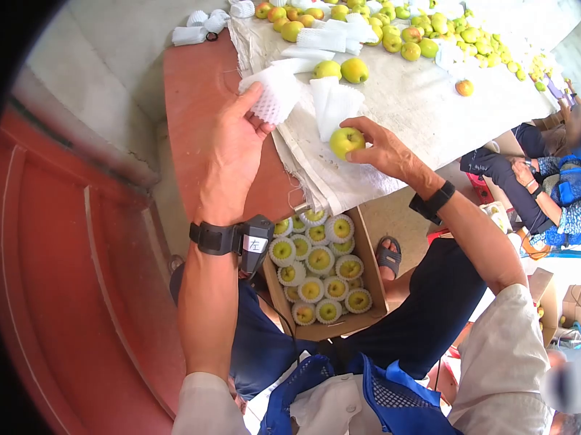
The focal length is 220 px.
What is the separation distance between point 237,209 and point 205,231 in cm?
4.6

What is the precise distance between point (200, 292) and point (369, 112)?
0.474 metres

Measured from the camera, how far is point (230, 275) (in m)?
0.273

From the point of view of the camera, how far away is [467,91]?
1.358ft

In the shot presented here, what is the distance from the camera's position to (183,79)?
0.497 m

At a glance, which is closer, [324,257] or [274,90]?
[274,90]

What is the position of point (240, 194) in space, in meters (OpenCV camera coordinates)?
(-0.059, -0.027, 0.257)

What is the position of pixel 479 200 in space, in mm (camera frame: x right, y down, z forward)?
(925, -97, 809)

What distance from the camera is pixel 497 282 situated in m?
0.219

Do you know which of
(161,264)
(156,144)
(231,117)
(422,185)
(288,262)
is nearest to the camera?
(231,117)

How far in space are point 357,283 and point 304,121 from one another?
509mm

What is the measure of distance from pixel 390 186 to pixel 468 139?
12.78 inches

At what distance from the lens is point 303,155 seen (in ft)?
1.332

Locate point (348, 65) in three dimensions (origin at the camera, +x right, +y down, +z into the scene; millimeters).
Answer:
(119, -354, 415)

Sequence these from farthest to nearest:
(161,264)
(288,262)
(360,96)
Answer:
(161,264), (288,262), (360,96)

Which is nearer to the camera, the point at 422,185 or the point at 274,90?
the point at 274,90

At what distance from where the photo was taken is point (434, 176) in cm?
28.0

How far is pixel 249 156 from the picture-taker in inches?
10.50

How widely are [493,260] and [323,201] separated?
30.0 centimetres

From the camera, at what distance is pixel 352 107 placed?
34.9 cm

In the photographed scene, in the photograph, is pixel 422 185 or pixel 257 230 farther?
pixel 422 185

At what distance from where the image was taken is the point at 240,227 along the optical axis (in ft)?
0.830

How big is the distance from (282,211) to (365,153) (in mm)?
179
